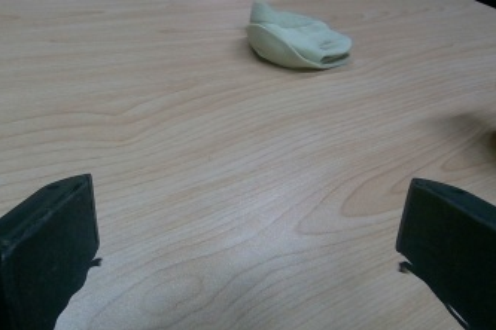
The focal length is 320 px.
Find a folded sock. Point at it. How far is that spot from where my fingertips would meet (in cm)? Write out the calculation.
Where the fingertips would meet: at (245, 200), depth ≈ 11.4 cm
Folded sock: at (300, 39), depth ≈ 27.9 cm
Forward = object depth - fingertip depth = 27.9 - 11.4 = 16.5 cm
Right of the fingertips ≈ 6.2 cm
Down from the fingertips ≈ -12.8 cm
Straight-line distance = √(forward² + right² + down²) = √(16.5² + 6.2² + (-12.8)²) = 21.8 cm
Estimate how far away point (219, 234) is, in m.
0.148
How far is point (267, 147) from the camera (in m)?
0.195
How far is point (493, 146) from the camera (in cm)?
22.6
